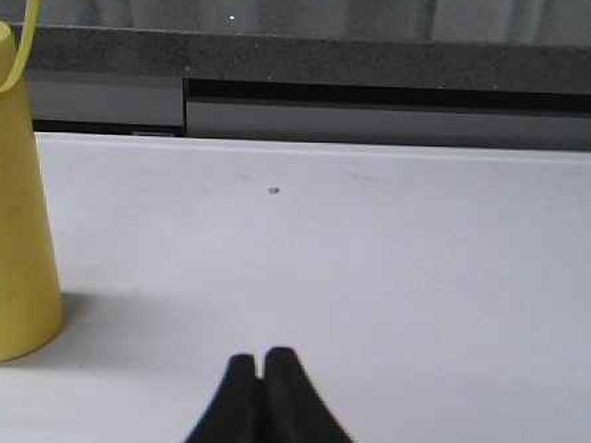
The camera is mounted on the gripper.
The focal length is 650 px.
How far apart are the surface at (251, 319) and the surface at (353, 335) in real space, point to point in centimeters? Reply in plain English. About 5.8 cm apart.
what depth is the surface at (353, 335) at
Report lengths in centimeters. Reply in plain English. Around 36.6 cm.
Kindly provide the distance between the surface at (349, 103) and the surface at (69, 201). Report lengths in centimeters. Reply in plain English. Looks like 25.4 cm.
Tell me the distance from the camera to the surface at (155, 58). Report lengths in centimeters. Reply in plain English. About 53.3 cm.
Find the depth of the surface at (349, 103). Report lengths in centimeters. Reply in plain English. Somewhere near 57.7 cm.
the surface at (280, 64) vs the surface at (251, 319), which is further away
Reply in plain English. The surface at (280, 64) sits farther back.
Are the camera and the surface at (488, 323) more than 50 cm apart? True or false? False
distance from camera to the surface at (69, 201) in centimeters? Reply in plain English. 47.2 cm.
